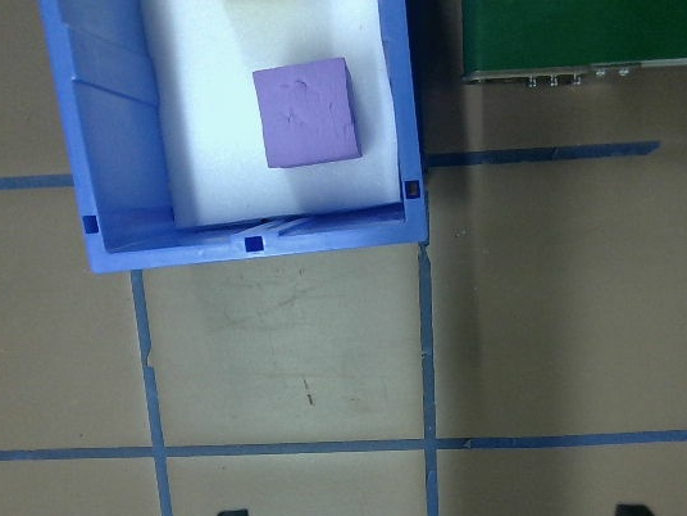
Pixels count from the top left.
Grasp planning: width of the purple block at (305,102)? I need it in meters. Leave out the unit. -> 0.057
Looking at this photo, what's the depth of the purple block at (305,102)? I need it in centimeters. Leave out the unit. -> 37.1
